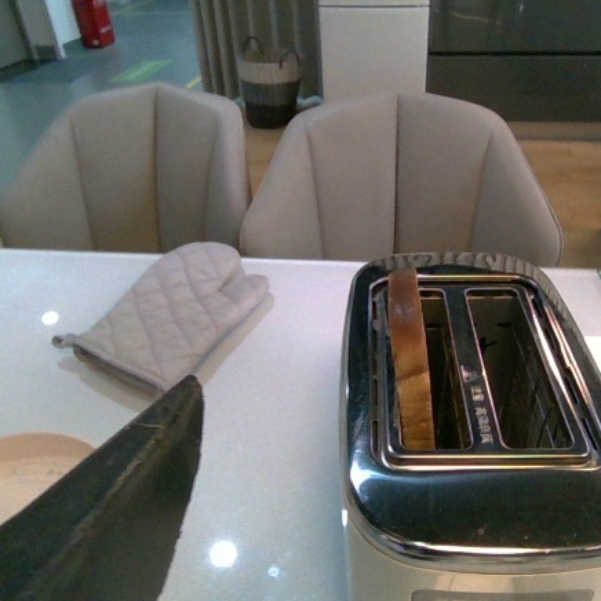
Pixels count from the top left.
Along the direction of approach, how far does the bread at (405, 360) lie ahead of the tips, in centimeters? About 17.0 cm
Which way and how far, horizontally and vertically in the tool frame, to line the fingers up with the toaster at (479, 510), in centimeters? Right by 4.6 cm and down by 14.9 cm
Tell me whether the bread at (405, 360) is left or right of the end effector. Right
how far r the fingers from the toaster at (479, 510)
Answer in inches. About 7.0 in
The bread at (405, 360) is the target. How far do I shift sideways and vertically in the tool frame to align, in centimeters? Right by 1.7 cm and down by 12.8 cm
